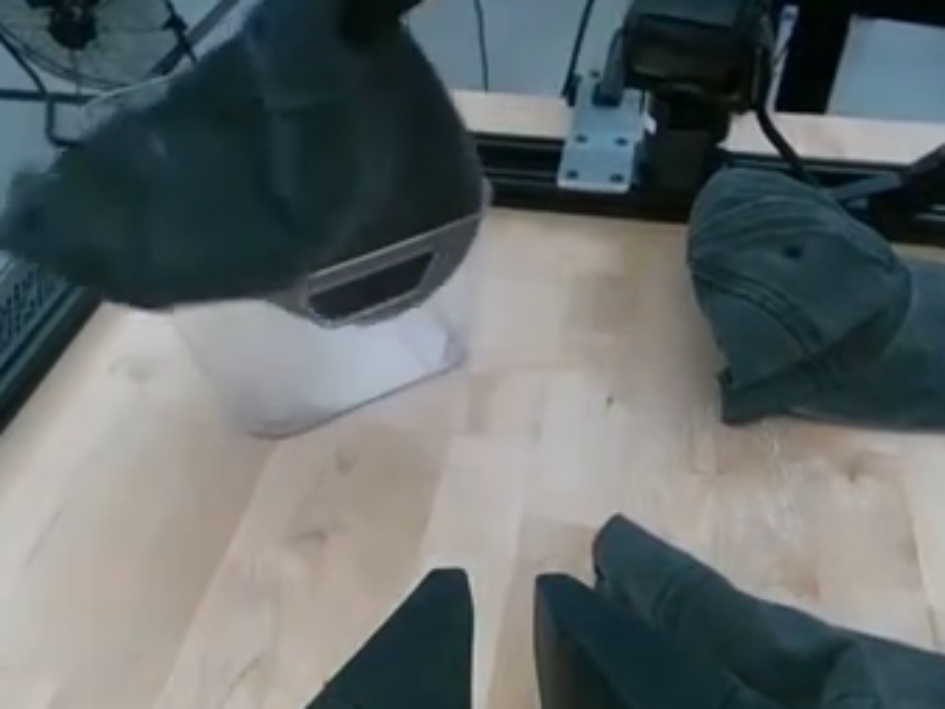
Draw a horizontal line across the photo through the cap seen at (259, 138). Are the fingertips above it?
No.
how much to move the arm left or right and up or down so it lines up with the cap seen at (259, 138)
Left: 2.8 inches, up: 1.8 inches.
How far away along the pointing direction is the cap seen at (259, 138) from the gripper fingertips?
11.7 inches.
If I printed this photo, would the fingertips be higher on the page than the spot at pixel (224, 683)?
Yes.
